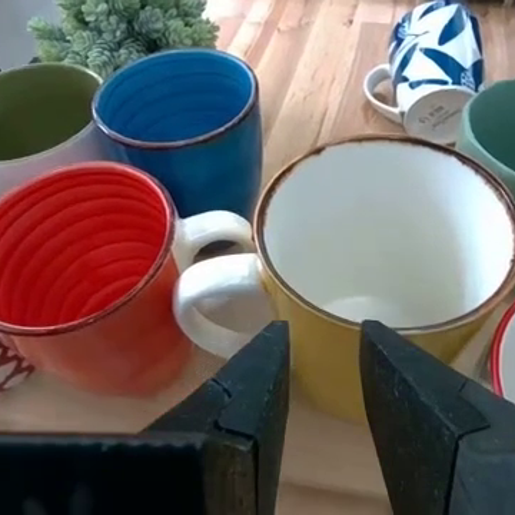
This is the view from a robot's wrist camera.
Q: To center the gripper on the red mug located at (79, 248), go left or right?
A: Left
Q: Please report the up or down distance, in the wrist camera image, between the gripper's pointing line and the blue mug located at (178, 119).
A: 41 mm up
Q: Do we move right or left to line up with the yellow mug located at (391, 233)?
A: Right
